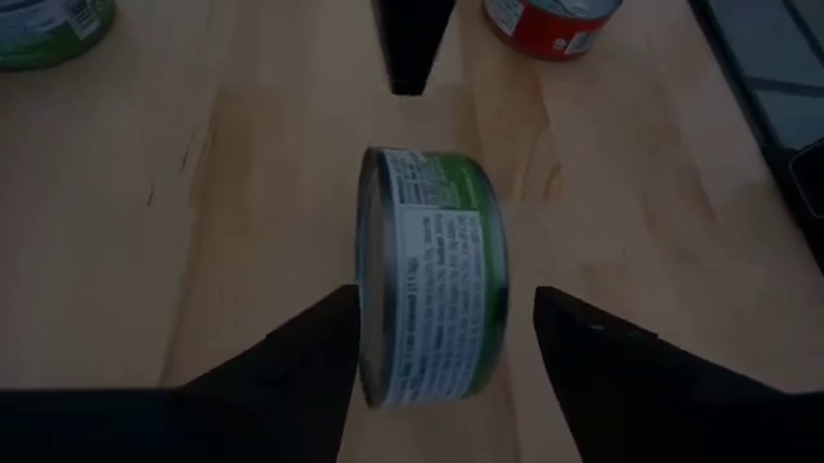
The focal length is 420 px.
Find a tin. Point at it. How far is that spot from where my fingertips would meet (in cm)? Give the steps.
Where the fingertips would meet: at (453, 308), depth ≈ 11.0 cm
Tin: at (428, 273), depth ≈ 10.5 cm
Forward = object depth - fingertip depth = 10.5 - 11.0 = -0.5 cm
Right of the fingertips ≈ -0.7 cm
Down from the fingertips ≈ -1.0 cm
Distance = √(forward² + right² + down²) = √((-0.5)² + (-0.7)² + (-1.0)²) = 1.3 cm
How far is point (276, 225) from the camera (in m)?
0.190
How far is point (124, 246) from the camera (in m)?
0.173
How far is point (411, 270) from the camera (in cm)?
10.4
